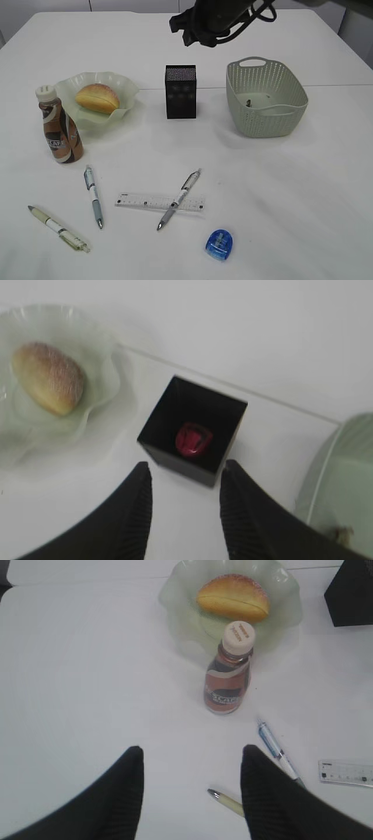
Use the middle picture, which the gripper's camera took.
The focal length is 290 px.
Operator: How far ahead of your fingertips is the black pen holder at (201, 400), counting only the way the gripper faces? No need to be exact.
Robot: approximately 0.15m
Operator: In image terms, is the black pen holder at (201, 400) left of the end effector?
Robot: no
